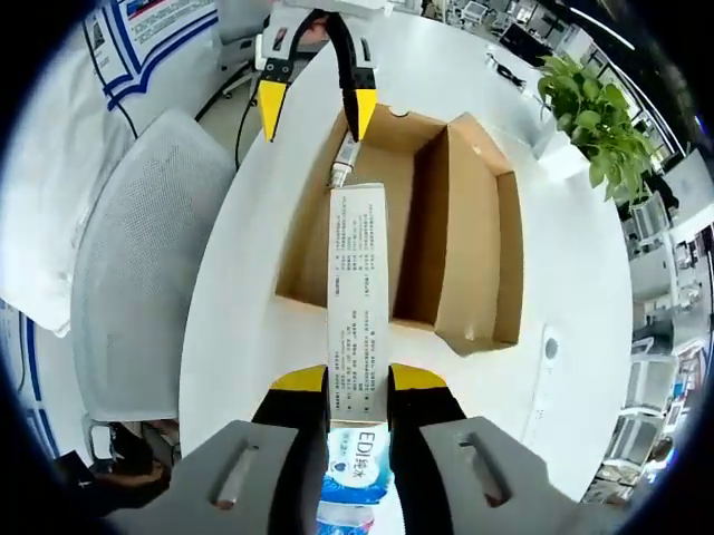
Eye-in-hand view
Q: Is the point at x=347, y=366 in excess of 130 millimetres from the lens?
a: No
b: Yes
A: a
Q: Estimate the distance from the camera to the point at x=312, y=144.
a: 210 millimetres
b: 360 millimetres
c: 123 millimetres
d: 616 millimetres
A: b
Q: In three-dimensional space, how far apart are the point at x=249, y=115 and the point at x=338, y=219?
a: 170 millimetres
b: 809 millimetres
c: 370 millimetres
d: 1766 millimetres
A: d
Q: Which has the lower depth value, the point at x=338, y=219 or the point at x=406, y=127?
a: the point at x=338, y=219
b: the point at x=406, y=127
A: a
Q: Which lies at a shorter distance from the camera: the point at x=249, y=115 or the point at x=440, y=244?
a: the point at x=249, y=115
b: the point at x=440, y=244
A: b
Q: From where this photo was taken, how far away is the point at x=556, y=270?
a: 346 millimetres
b: 643 millimetres
A: a
Q: Estimate, in the real 3D scene, the distance from the point at x=406, y=127 to the point at x=312, y=144.
a: 301 millimetres
b: 570 millimetres
c: 159 millimetres
d: 1079 millimetres
A: c
